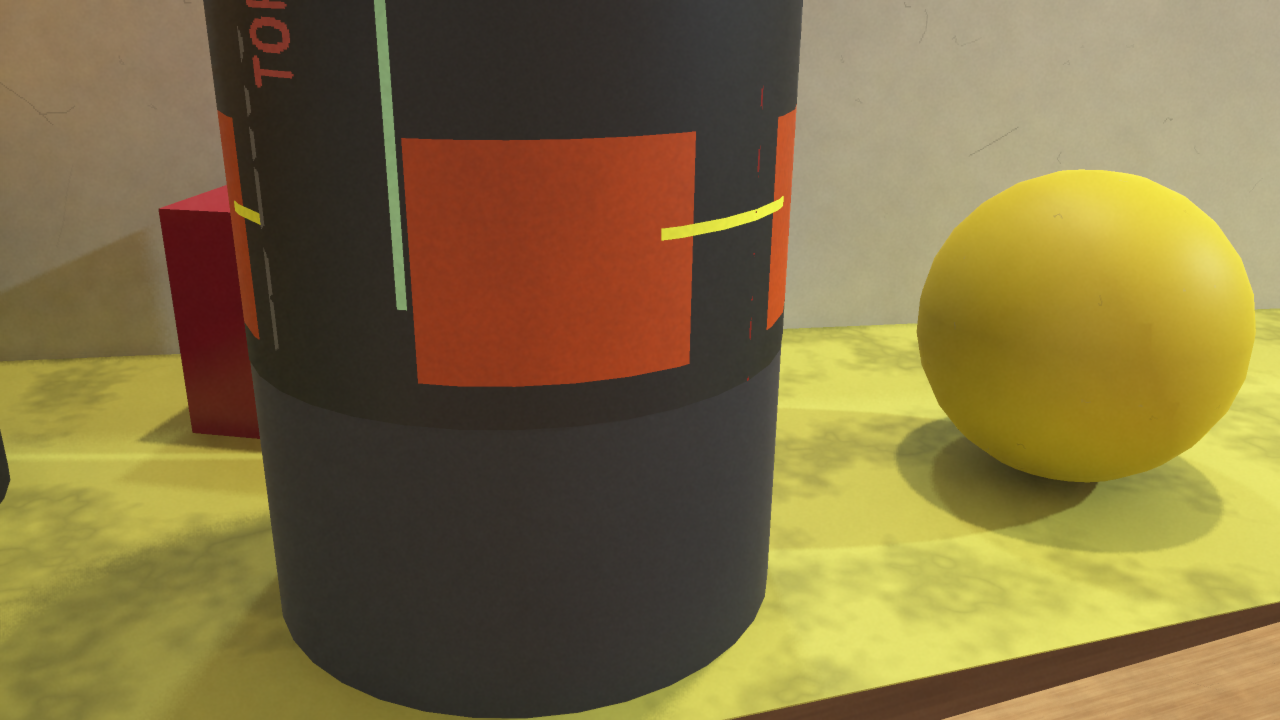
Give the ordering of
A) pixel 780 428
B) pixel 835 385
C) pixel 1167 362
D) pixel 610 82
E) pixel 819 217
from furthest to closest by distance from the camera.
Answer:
pixel 819 217 → pixel 835 385 → pixel 780 428 → pixel 1167 362 → pixel 610 82

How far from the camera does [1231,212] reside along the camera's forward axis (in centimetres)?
28.7

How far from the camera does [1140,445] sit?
0.567 ft

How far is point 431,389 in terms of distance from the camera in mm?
117

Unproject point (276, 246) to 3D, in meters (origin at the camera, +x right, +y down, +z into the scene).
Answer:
(-0.042, -0.013, 0.120)

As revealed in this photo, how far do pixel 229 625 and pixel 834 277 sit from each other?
17.7 centimetres

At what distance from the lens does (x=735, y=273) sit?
0.126 m

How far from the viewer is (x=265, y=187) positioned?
0.119m

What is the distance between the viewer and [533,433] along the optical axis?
0.119 m

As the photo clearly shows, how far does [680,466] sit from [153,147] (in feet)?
0.562

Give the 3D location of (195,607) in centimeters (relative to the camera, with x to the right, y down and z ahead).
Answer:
(-6.6, 3.7, 15.5)

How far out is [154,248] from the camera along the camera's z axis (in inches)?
9.69

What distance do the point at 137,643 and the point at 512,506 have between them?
0.065m

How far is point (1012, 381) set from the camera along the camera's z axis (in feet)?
0.568

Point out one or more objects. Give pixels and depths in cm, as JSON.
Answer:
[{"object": "ball", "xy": [1086, 325], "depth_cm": 16.6}]

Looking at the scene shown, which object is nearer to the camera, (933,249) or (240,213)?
(240,213)

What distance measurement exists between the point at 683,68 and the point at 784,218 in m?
0.031

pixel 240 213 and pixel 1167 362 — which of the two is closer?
pixel 240 213
